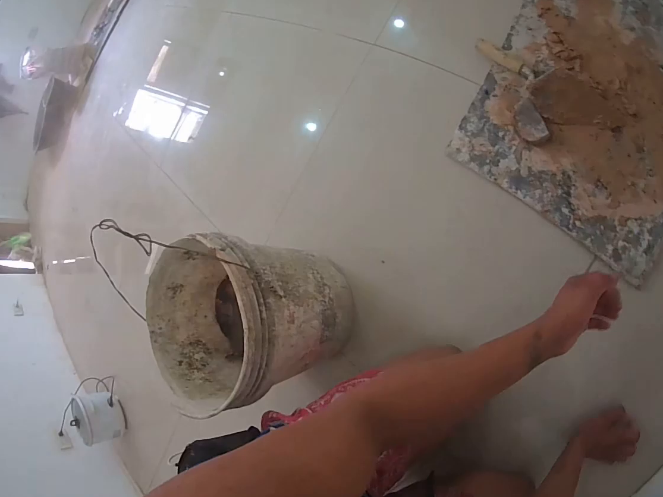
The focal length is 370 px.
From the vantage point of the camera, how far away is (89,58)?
180.2 centimetres

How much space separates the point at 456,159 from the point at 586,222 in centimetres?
26.2

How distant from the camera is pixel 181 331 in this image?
0.672 m

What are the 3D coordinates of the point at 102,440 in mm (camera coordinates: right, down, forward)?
(-986, 846, 1210)

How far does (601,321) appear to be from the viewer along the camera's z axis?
39.3 cm

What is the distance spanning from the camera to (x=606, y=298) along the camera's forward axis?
375 millimetres

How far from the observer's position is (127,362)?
54.29 inches

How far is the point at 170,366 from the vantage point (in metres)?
0.608

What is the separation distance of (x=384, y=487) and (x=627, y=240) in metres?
0.533

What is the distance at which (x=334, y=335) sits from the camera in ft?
2.235

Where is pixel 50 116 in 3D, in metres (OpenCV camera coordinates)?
(-1.903, -0.931, 1.849)

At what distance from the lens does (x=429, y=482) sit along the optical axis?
491 millimetres

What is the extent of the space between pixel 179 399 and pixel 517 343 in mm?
522

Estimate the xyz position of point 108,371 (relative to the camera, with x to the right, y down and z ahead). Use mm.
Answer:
(-1044, 584, 1430)

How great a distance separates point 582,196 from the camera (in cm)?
49.8
